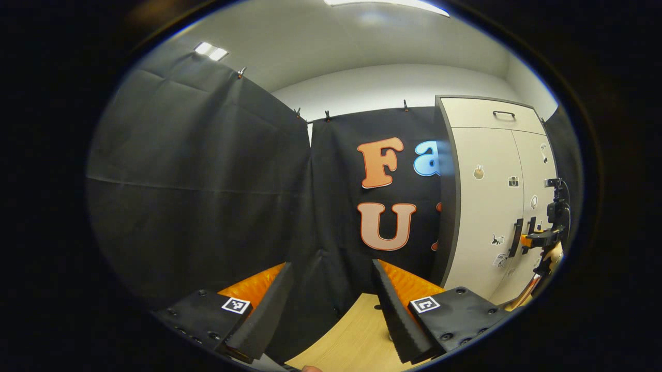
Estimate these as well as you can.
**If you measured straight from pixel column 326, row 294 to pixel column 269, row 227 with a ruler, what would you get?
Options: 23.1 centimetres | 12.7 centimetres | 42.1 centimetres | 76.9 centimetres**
76.9 centimetres

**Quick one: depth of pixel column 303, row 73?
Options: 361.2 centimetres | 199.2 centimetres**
199.2 centimetres

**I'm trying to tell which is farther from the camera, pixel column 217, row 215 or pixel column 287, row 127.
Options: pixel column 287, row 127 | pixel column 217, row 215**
pixel column 287, row 127

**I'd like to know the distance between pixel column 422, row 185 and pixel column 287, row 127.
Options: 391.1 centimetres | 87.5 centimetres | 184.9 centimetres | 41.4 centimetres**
87.5 centimetres

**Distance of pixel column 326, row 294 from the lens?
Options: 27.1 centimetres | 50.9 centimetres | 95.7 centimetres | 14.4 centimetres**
95.7 centimetres

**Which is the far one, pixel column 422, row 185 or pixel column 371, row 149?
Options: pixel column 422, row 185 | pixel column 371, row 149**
pixel column 371, row 149

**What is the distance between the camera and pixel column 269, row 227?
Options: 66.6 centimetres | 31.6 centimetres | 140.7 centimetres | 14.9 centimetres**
66.6 centimetres

